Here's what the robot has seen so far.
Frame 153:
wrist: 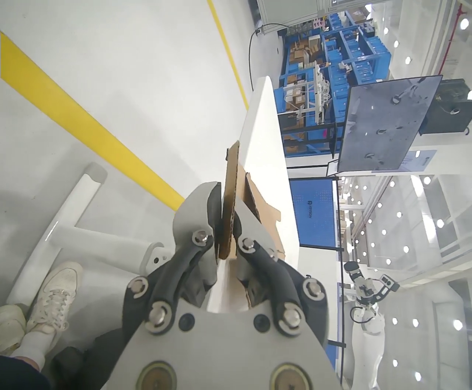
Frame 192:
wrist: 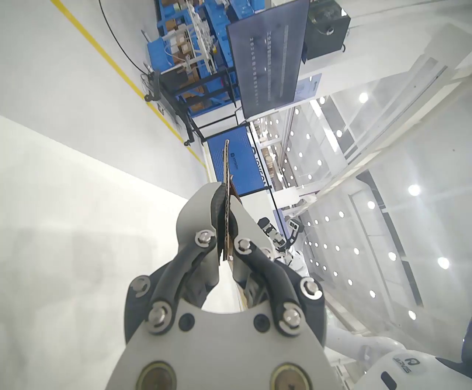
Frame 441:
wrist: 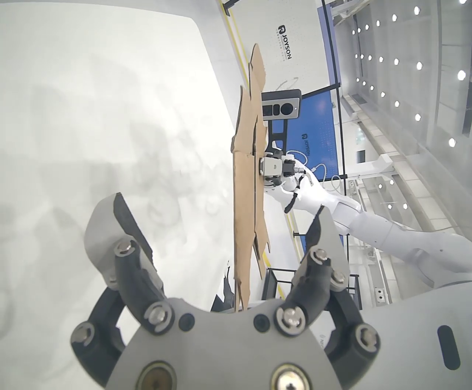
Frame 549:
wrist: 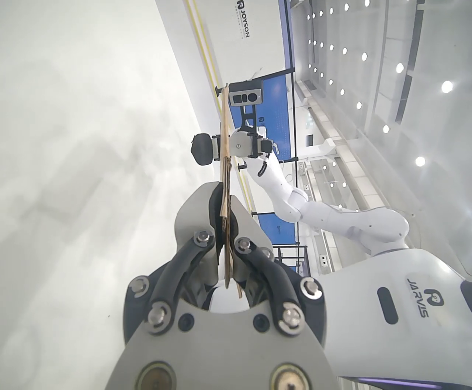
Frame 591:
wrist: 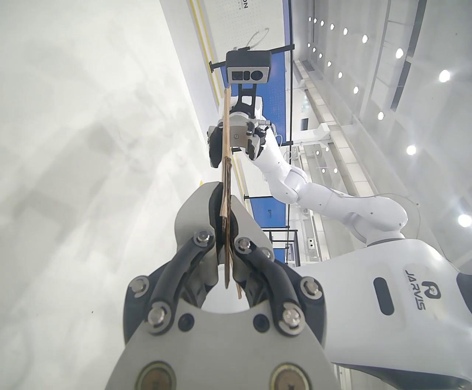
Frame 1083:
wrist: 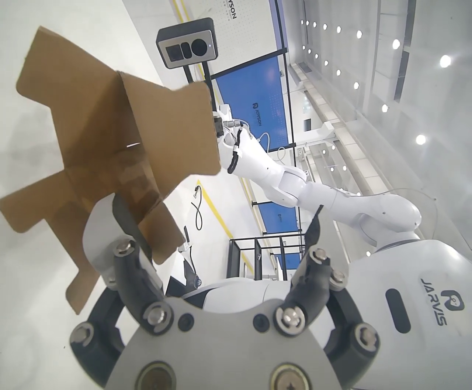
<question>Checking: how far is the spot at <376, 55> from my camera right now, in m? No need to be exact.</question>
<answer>3.58 m</answer>
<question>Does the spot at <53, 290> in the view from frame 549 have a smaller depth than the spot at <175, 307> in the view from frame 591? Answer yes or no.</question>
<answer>no</answer>
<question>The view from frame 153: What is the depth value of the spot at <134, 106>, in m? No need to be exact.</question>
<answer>0.74 m</answer>
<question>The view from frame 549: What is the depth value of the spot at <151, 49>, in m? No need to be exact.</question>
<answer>0.39 m</answer>
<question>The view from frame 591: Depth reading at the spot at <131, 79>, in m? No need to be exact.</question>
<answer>0.31 m</answer>
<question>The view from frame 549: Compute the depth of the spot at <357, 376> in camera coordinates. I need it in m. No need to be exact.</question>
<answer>0.32 m</answer>
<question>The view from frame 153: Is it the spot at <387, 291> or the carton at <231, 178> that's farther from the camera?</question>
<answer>the spot at <387, 291></answer>
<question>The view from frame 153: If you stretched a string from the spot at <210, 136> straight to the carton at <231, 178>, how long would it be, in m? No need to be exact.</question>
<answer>1.26 m</answer>
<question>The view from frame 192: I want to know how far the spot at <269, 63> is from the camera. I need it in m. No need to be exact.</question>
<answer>2.02 m</answer>
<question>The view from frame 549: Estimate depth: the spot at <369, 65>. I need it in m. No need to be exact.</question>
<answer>3.94 m</answer>
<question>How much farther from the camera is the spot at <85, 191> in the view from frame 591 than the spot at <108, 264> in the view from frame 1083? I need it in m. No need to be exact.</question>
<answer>0.15 m</answer>
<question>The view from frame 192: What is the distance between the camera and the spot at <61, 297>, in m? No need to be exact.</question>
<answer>0.17 m</answer>
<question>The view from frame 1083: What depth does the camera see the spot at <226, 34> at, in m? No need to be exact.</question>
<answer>2.25 m</answer>
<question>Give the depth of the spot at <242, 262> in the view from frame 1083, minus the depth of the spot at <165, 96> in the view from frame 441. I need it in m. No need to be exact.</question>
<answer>2.48 m</answer>
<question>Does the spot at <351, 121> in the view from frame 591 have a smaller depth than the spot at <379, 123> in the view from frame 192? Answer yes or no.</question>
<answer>no</answer>
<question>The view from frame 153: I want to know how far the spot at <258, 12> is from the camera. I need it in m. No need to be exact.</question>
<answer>2.42 m</answer>
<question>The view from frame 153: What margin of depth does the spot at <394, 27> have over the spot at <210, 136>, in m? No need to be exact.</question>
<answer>2.70 m</answer>
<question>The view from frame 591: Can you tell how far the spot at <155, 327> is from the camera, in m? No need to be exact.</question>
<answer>0.05 m</answer>
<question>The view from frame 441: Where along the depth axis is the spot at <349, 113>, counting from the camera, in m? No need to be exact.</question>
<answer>5.65 m</answer>
